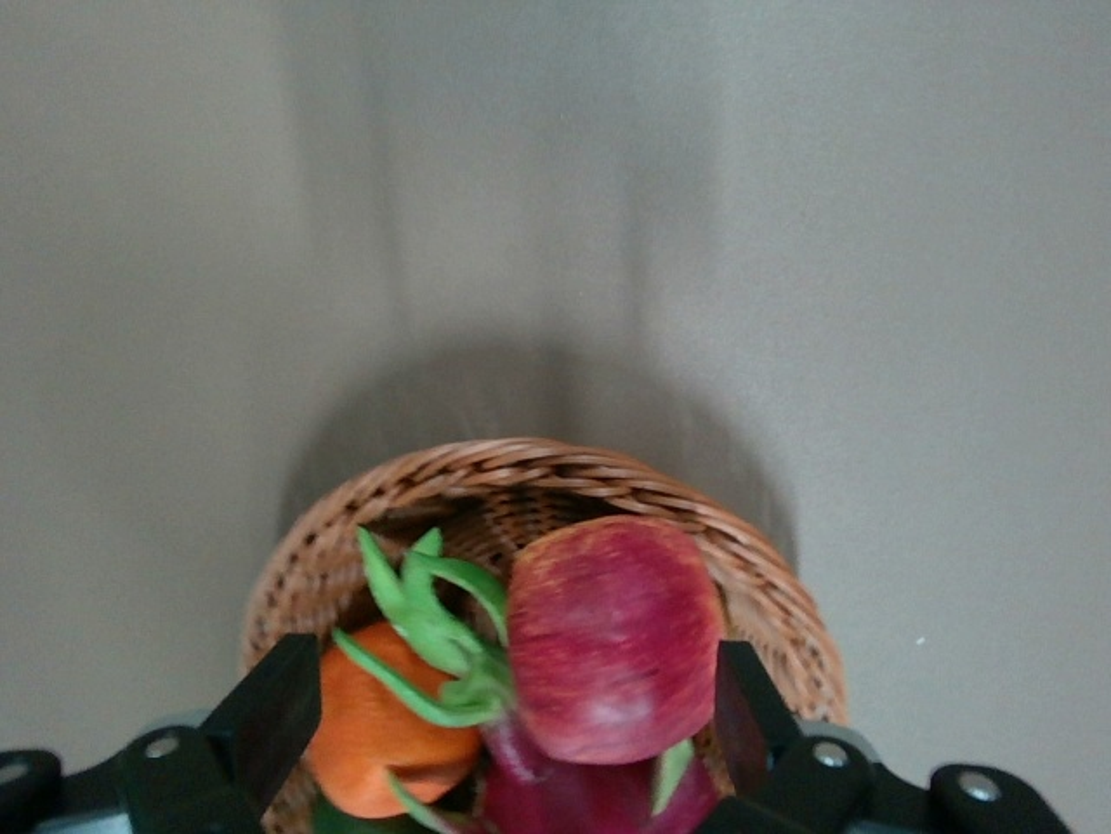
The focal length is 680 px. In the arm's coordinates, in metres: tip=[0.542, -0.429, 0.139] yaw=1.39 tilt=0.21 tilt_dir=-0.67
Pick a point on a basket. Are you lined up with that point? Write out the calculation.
Basket: pixel (495, 513)
Spot straight below the gripper: (536, 606)
Offset right in the image ≈ -0.025 m
Offset up in the image ≈ 0.001 m
Image right, in the arm's axes = (cos(yaw), sin(yaw)) = (cos(1.39), sin(1.39)) = (0.180, 0.984)
Image up, in the arm's axes = (-sin(yaw), cos(yaw)) = (-0.984, 0.180)
Move = offset right × image right + offset up × image up = -0.025 × (0.180, 0.984) + 0.001 × (-0.984, 0.180) = (-0.005, -0.024) m
New position = tip + move = (0.542, -0.429) + (-0.005, -0.024) = (0.537, -0.453) m
Length of the move = √((-0.005)² + (-0.024)²) = 0.025 m
Lined up (within 0.02 m)? 0.025 ≥ 0.02, so no
